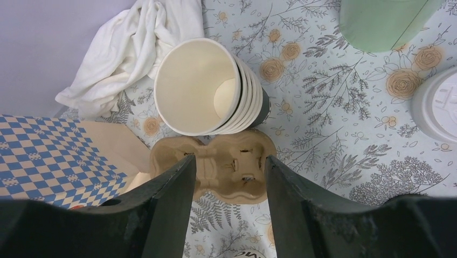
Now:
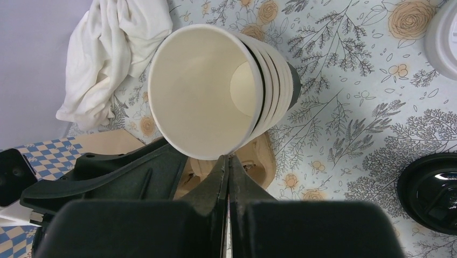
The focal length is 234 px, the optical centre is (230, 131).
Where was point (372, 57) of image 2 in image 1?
[370, 106]
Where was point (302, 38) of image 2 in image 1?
[316, 79]
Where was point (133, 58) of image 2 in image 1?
[157, 61]
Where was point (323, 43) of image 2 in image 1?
[332, 86]
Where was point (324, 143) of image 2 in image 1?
[319, 170]
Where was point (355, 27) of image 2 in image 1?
[360, 80]
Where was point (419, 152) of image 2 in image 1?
[396, 190]
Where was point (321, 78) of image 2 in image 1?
[326, 115]
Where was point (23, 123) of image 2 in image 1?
[18, 97]
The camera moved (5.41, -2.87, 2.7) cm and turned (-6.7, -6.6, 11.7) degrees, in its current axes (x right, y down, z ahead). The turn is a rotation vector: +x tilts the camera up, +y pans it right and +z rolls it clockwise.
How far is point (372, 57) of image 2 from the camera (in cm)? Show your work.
In image 1: (370, 106)
Lens distortion: small
With the camera's turn undone = (370, 106) rotated by (6.7, 6.6, -11.7) degrees = (402, 41)
Shift in x = 402 − 372 = 30 px
Pixels from centre = 402 − 230 = 172 px
Depth = (focal length × move right − pixels from centre × move ahead) / shift = (234 × 5.41 − 172 × 2.7) / 30 = (1265.94 − 464.4) / 30 = 801.54 / 30 = 26.7 cm
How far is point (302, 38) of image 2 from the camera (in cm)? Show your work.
In image 1: (316, 79)
Lens distortion: small
With the camera's turn undone = (316, 79) rotated by (6.7, 6.6, -11.7) degrees = (335, 25)
Shift in x = 335 − 302 = 33 px
Pixels from centre = 335 − 230 = 105 px
Depth = (focal length × move right − pixels from centre × move ahead) / shift = (234 × 5.41 − 105 × 2.7) / 33 = (1265.94 − 283.5) / 33 = 982.44 / 33 = 29.8 cm
